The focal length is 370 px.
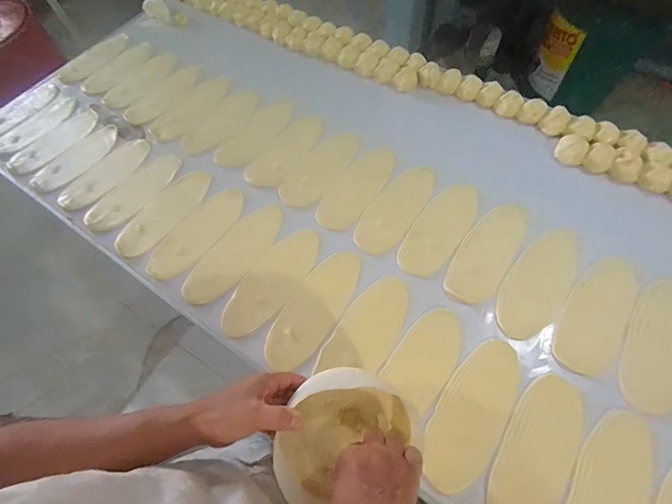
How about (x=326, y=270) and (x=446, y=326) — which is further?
(x=326, y=270)

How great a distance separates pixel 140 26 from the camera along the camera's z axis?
1.079 meters

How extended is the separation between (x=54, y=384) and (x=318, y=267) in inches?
56.47

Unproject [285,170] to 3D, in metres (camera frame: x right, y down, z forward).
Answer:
(-0.106, -0.172, 0.787)

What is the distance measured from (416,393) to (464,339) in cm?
11.6

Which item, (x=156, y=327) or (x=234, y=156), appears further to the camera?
(x=156, y=327)

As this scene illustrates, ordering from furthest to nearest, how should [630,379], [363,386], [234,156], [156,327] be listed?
[156,327], [234,156], [630,379], [363,386]

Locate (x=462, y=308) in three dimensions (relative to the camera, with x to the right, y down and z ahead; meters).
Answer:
(0.210, 0.094, 0.619)

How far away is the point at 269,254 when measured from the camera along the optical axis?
689 millimetres

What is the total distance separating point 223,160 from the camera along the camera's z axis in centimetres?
79.5

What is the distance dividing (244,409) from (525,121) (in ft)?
2.589

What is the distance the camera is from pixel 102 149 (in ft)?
2.761

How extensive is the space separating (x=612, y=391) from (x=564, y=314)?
0.408 ft

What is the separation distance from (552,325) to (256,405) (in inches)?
18.66

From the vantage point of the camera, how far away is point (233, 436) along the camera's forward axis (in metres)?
0.397

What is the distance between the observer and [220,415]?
40.4 cm

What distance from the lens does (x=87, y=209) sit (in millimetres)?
768

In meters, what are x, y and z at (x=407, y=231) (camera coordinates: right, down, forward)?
(0.133, -0.039, 0.696)

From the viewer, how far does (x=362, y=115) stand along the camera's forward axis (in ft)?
2.748

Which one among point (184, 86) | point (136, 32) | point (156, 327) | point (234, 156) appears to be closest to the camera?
point (234, 156)

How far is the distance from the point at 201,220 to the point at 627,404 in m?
0.765

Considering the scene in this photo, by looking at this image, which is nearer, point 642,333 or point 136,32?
point 642,333

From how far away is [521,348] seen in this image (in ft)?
1.938
